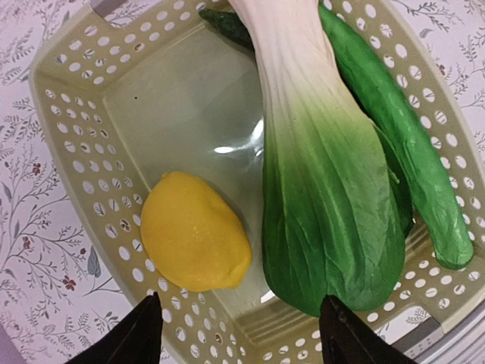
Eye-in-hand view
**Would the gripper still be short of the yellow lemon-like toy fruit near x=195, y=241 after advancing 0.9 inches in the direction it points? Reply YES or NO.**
YES

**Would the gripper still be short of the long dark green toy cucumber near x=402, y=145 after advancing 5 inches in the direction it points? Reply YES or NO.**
NO

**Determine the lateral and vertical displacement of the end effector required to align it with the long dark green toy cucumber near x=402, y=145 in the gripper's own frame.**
Right by 97 millimetres and up by 47 millimetres

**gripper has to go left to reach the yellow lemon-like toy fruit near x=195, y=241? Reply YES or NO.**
YES

